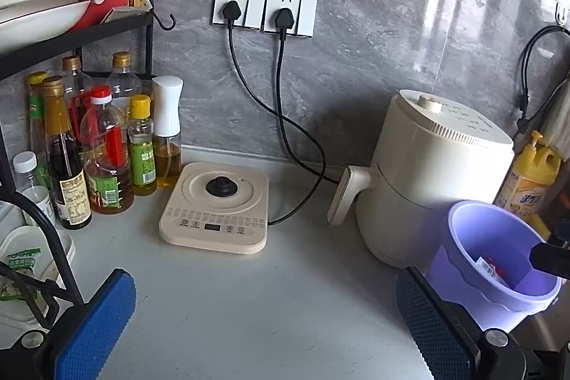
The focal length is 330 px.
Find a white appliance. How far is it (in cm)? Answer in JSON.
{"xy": [217, 204], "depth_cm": 55.8}
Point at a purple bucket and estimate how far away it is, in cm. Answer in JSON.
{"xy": [476, 229], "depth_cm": 41.8}
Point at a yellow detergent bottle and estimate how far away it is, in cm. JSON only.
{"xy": [535, 168], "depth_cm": 56.2}
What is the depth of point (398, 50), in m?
0.54
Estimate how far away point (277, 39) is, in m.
0.55
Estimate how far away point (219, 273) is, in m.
0.47
